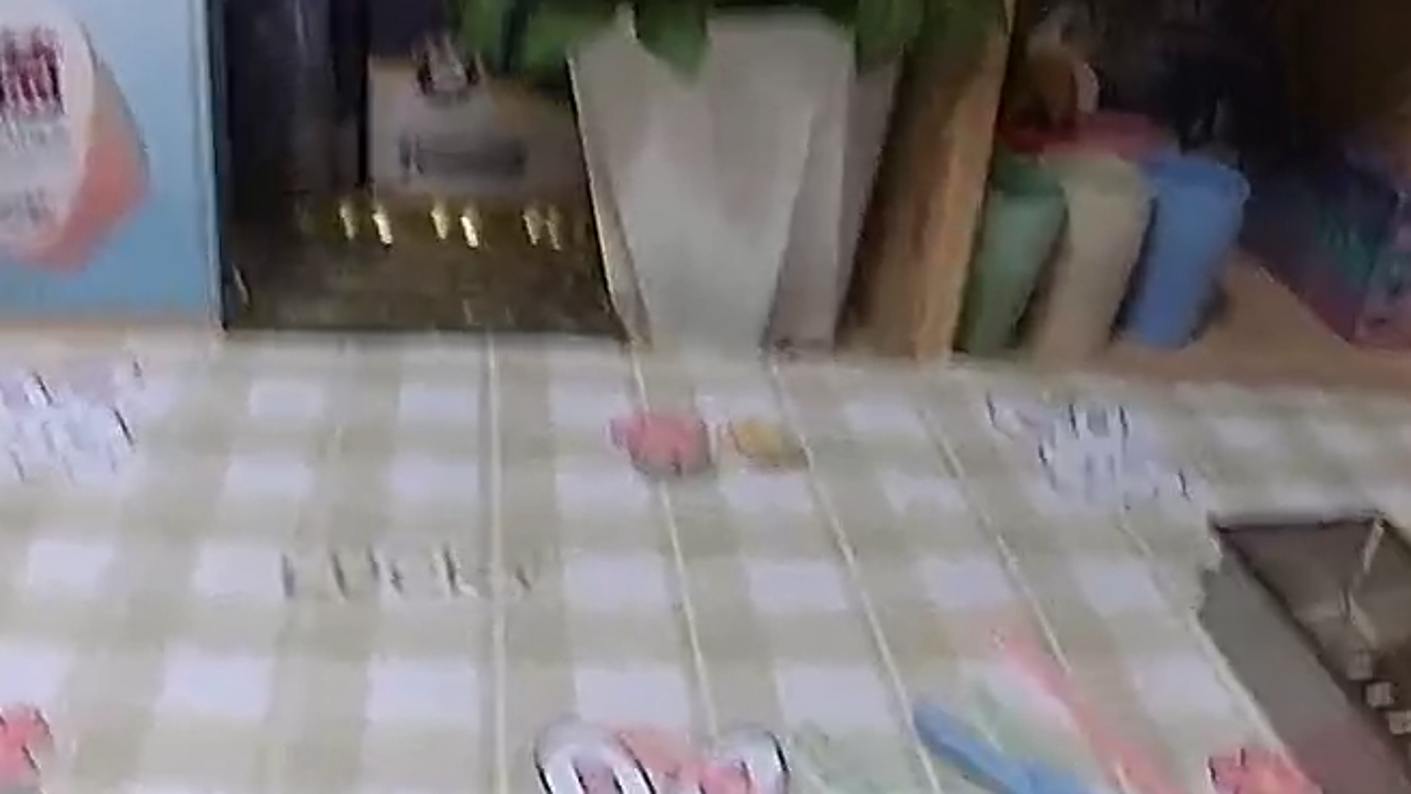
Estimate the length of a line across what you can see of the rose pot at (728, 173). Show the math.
Actual size ~ 13.5 cm
Opposite edges: (590, 181), (872, 181)
Size in the image = 872 - 590 = 282 px
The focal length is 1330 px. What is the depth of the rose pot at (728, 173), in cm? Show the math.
Depth = focal length * actual size / size in the image = 1330 * 13.5 / 282 = 63.7 cm
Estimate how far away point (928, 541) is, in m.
0.498
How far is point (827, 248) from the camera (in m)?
0.625
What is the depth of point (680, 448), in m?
0.550
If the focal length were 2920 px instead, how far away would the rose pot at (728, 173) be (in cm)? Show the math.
Depth = focal length * actual size / size in the image = 2920 * 13.5 / 282 = 139.8 cm
